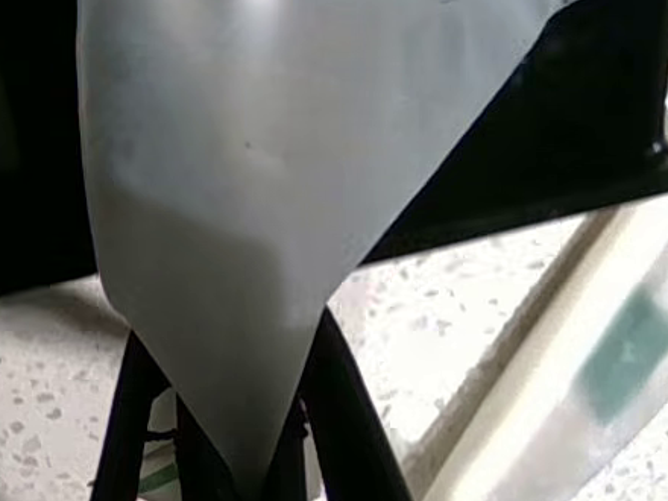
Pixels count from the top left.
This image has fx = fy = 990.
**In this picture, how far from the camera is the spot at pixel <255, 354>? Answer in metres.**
0.107 m

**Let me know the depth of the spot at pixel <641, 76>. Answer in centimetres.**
16.6 cm

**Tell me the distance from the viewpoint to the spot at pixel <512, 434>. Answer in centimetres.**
24.4 cm

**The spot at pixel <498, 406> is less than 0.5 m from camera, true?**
Yes

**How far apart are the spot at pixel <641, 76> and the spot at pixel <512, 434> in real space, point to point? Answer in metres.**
0.106 m

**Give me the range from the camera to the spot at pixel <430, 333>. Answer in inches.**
9.3 in

